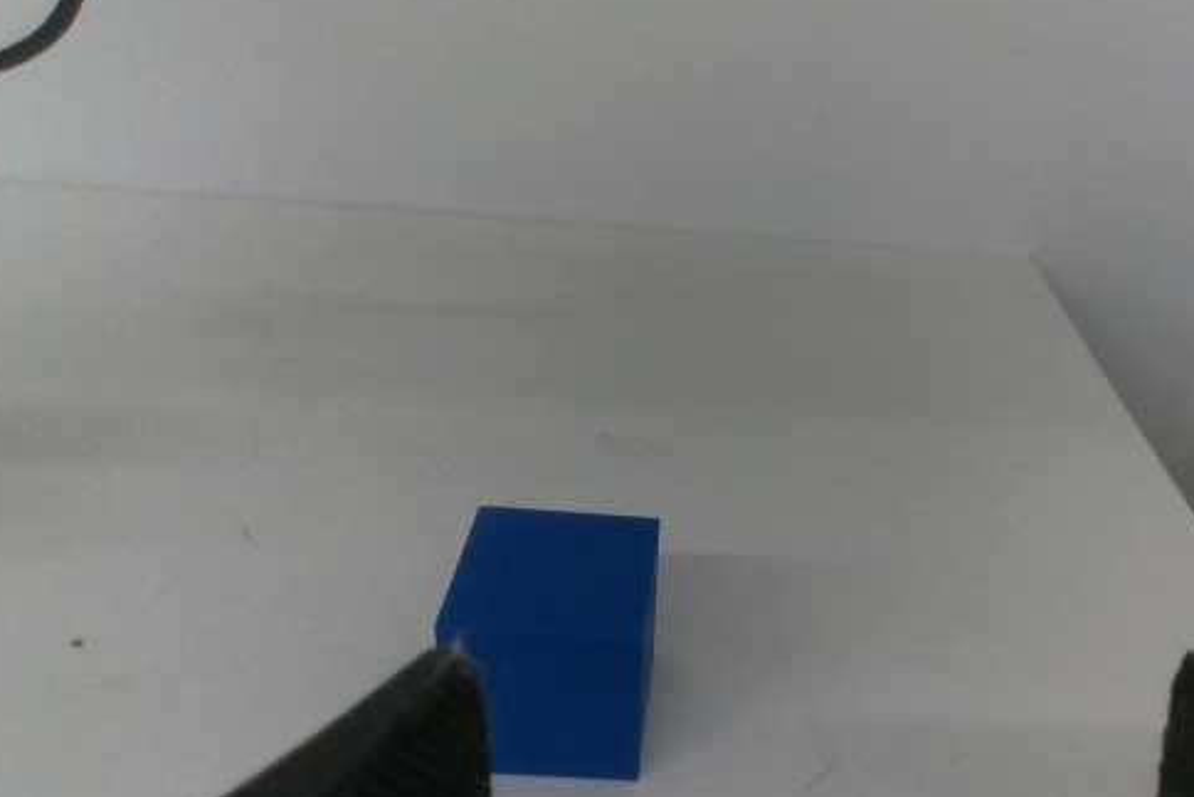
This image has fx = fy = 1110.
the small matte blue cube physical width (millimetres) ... 51
